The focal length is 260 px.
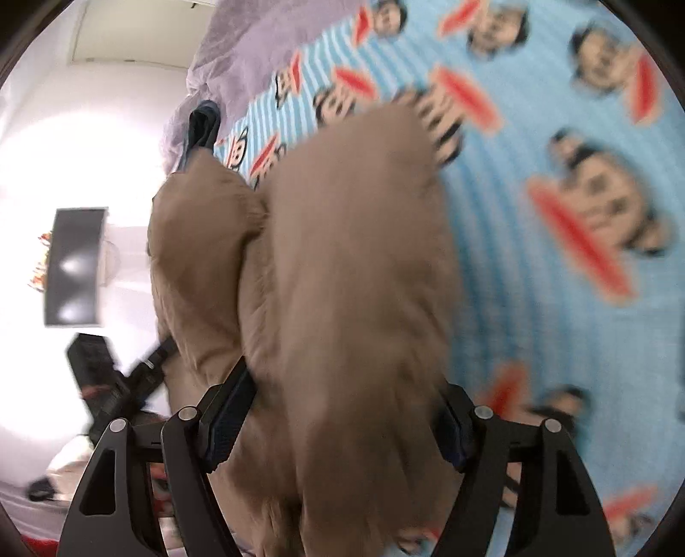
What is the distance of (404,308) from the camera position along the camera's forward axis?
10.1 centimetres

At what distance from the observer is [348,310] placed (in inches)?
3.96

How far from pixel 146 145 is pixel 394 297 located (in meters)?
2.163

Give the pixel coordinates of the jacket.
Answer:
(342, 266)

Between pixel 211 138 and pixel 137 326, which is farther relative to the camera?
pixel 137 326

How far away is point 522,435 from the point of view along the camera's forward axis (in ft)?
0.201

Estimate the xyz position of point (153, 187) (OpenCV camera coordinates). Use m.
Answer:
(-1.243, -0.713, 1.388)

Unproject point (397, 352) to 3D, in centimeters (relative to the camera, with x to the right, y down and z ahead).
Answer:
(2.4, 2.3, 9.7)

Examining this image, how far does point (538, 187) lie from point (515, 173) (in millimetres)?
16

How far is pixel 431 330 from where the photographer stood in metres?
0.101

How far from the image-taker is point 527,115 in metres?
0.097

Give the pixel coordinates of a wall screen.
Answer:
(74,266)

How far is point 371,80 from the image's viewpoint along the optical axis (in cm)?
17.6

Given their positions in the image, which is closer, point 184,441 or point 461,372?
point 184,441

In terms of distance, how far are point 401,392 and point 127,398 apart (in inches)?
8.50

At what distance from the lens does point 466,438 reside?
6.7cm

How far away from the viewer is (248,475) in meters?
0.112

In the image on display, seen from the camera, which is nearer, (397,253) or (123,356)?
(397,253)

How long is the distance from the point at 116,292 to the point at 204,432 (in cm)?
165.6
